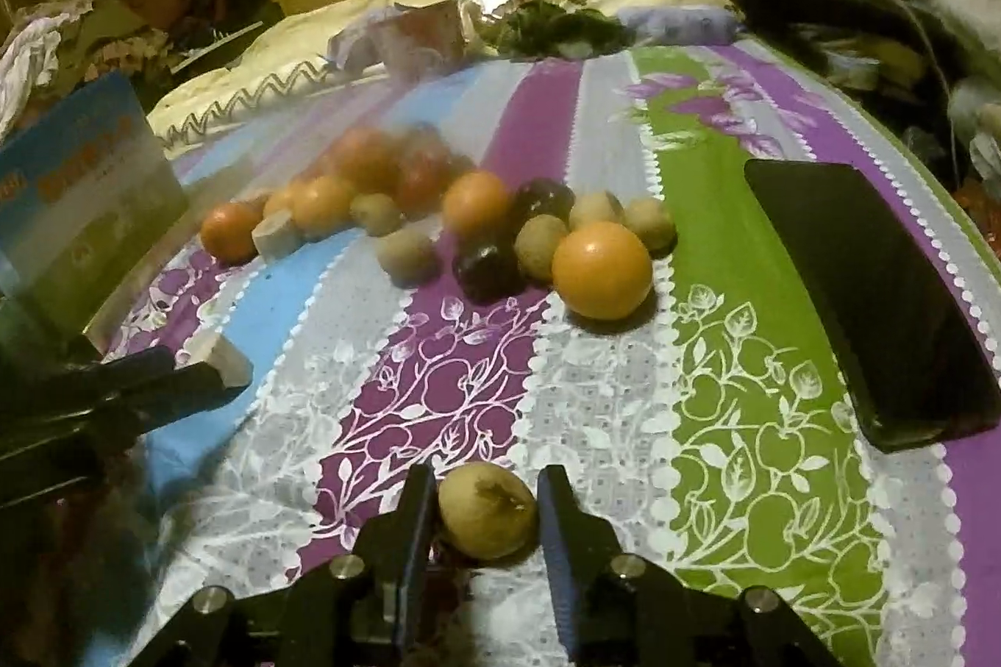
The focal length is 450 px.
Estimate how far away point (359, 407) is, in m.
0.161
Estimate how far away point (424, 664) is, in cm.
9.7
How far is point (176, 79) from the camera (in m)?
1.058
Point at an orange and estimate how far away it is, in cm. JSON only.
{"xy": [601, 269], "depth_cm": 14.0}
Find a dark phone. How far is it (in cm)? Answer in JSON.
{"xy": [846, 232], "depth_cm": 13.7}
